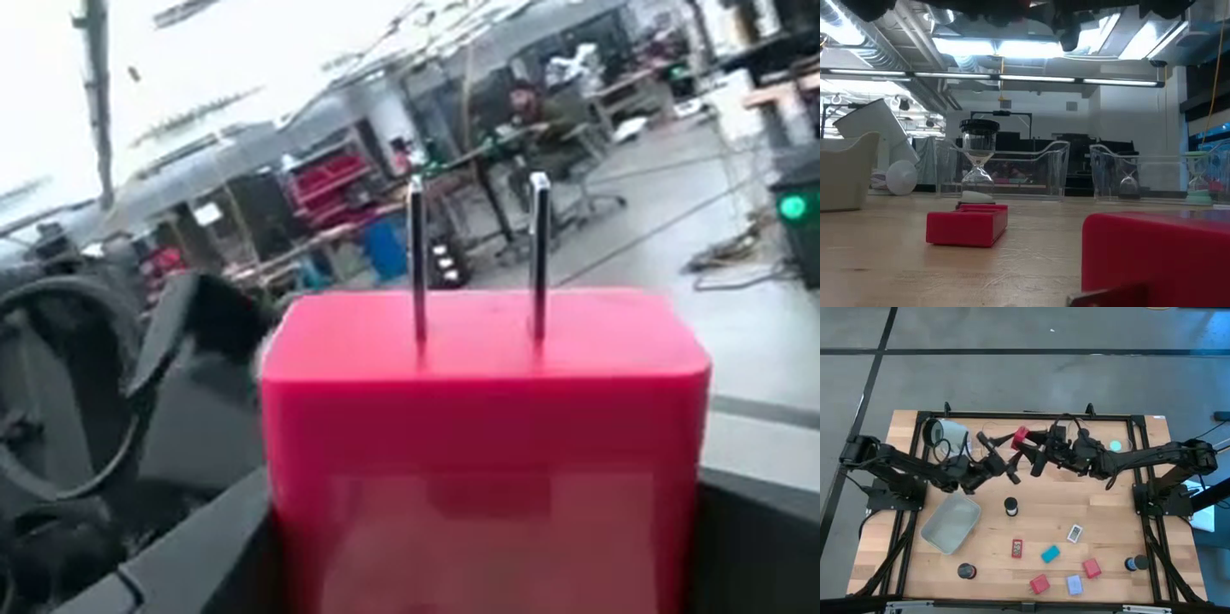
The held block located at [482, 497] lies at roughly 0.09 m from the camera.
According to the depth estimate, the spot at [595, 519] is 0.09 m from the camera.
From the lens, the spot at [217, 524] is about 0.08 m away.
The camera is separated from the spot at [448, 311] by 0.10 m.
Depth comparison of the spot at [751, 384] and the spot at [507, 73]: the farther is the spot at [507, 73].
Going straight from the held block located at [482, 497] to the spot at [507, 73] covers 5.78 m.
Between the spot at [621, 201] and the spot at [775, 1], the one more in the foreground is the spot at [775, 1].
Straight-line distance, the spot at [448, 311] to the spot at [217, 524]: 0.04 m.
